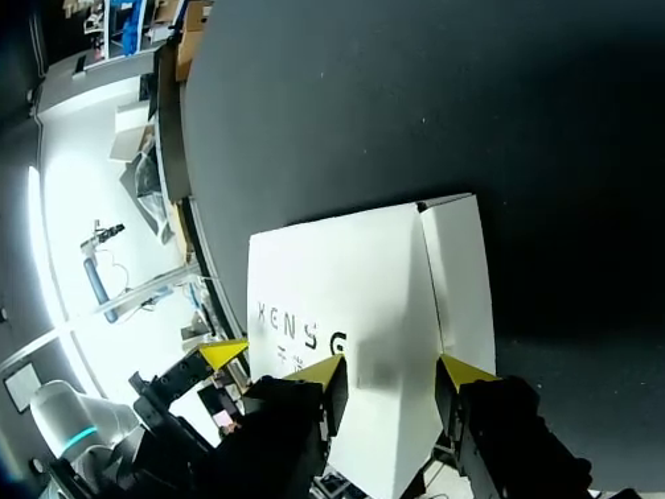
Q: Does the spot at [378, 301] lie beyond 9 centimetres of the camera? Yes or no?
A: yes
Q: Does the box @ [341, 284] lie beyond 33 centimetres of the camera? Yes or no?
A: no
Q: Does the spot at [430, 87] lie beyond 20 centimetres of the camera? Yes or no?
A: no
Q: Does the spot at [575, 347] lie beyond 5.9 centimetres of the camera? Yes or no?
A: yes
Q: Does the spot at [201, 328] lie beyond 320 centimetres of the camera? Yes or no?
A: no
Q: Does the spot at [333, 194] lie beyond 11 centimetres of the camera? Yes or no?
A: yes
